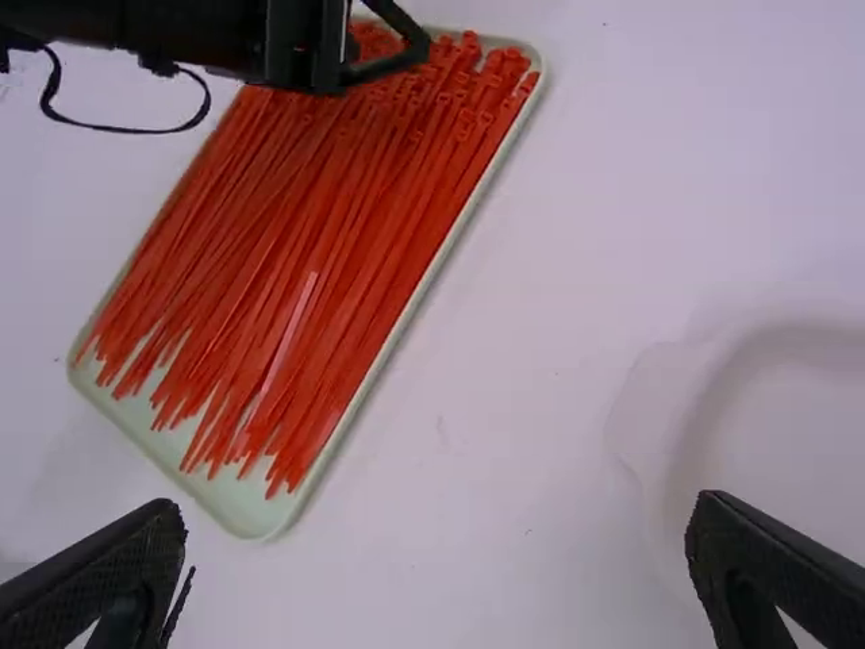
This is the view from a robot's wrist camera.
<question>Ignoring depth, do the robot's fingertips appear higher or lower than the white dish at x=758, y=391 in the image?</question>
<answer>Lower.</answer>
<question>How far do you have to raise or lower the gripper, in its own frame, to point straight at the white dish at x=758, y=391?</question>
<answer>Down 0.063 m.</answer>
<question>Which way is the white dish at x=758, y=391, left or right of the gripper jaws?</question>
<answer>Right.</answer>
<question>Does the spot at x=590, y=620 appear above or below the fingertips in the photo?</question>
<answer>Below.</answer>
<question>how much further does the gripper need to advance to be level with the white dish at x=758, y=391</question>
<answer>About 0.144 m.</answer>
